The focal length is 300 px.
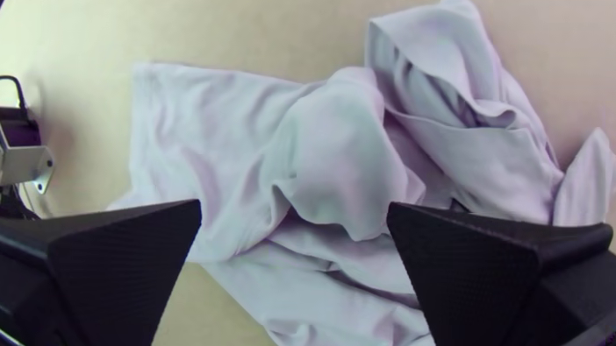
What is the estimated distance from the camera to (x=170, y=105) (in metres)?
0.22

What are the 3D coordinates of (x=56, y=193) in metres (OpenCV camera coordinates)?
(-0.270, 0.033, 0.243)

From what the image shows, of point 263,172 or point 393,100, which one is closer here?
point 393,100

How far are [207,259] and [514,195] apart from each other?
236 millimetres

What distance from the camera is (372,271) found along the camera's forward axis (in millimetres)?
189

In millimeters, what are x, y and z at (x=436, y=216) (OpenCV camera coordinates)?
(36, 13, 79)

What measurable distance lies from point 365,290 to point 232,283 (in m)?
0.10

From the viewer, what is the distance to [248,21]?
0.20 meters

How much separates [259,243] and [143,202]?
10.8cm

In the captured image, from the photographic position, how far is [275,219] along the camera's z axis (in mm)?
184

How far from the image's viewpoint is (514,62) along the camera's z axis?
18.5 cm

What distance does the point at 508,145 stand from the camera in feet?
0.55

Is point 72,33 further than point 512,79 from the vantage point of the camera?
Yes

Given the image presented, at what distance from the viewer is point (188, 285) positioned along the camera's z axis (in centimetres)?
23.9

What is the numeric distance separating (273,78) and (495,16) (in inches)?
7.28

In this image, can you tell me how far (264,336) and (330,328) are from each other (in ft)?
0.20

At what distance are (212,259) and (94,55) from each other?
0.22 m

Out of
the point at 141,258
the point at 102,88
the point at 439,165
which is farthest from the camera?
the point at 102,88

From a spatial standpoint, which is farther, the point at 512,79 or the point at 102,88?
the point at 102,88

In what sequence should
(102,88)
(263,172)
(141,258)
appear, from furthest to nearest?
(102,88), (263,172), (141,258)

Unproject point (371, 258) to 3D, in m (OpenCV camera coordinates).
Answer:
(0.042, 0.057, 0.190)

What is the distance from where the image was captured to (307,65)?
20.2 cm

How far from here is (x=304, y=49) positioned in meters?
0.20
